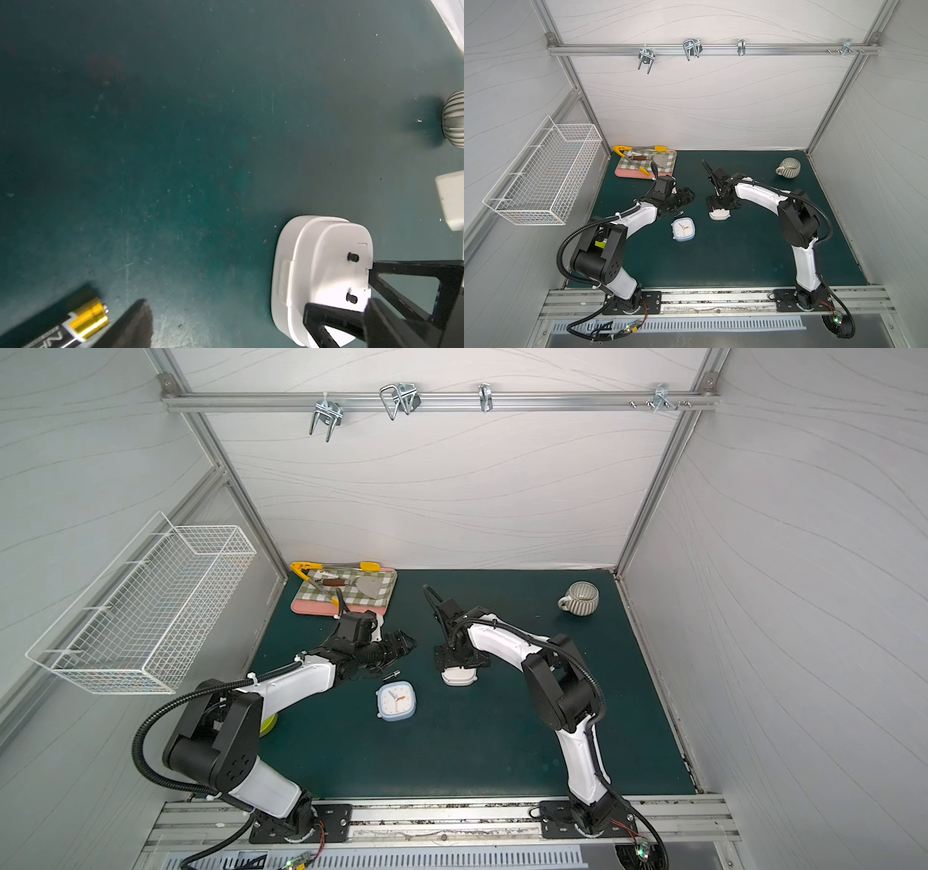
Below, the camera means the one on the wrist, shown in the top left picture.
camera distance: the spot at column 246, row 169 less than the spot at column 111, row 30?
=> No.
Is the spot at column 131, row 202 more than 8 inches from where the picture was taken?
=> No.
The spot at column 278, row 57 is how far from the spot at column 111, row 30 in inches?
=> 4.8 inches.
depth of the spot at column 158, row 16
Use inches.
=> 6.1 inches.
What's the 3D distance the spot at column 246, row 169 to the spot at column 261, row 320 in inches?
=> 4.2 inches.
